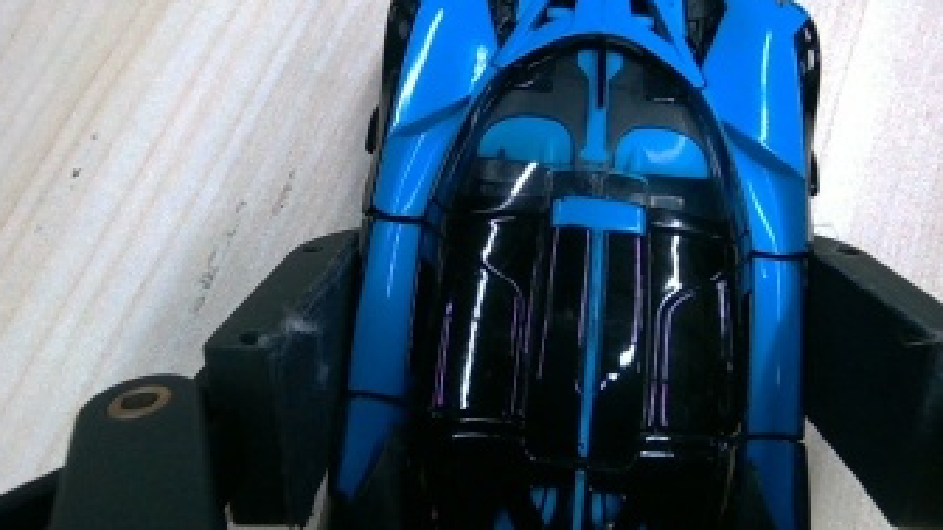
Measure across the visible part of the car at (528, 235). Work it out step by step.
Real size ≈ 5.8 cm
Edge pixels: (362, 231), (806, 242)
Size in pixels = sqrt((806 - 362)^2 + (242 - 231)^2) = 444 px
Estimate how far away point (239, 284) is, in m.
0.110
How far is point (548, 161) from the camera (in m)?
0.077
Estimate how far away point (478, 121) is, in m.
0.080
